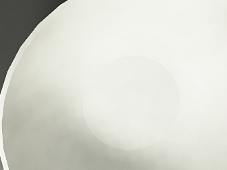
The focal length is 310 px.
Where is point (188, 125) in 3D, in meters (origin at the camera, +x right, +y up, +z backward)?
(0.061, -0.034, -0.264)

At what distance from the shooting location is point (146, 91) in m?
0.254

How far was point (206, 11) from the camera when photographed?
0.681 ft

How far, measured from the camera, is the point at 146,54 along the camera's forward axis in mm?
246

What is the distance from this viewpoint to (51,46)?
0.665ft

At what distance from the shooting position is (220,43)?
226mm

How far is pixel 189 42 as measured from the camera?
0.776 ft

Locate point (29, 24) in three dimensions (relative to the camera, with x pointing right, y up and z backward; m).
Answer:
(-0.064, 0.046, -0.233)

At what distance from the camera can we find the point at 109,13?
210 millimetres

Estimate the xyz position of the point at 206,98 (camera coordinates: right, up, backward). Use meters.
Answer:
(0.073, -0.010, -0.255)

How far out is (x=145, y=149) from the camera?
26.6cm

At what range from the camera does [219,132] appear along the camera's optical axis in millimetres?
253
